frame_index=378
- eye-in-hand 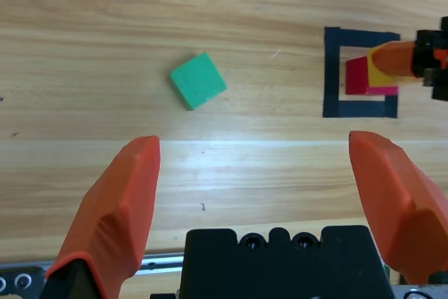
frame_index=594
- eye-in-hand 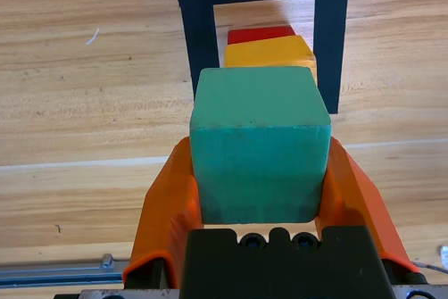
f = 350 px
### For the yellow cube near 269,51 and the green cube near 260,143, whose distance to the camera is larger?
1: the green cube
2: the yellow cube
2: the yellow cube

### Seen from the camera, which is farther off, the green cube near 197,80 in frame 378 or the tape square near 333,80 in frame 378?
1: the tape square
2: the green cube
1: the tape square

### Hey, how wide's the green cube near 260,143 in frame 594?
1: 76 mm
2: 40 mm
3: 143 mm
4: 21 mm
2: 40 mm

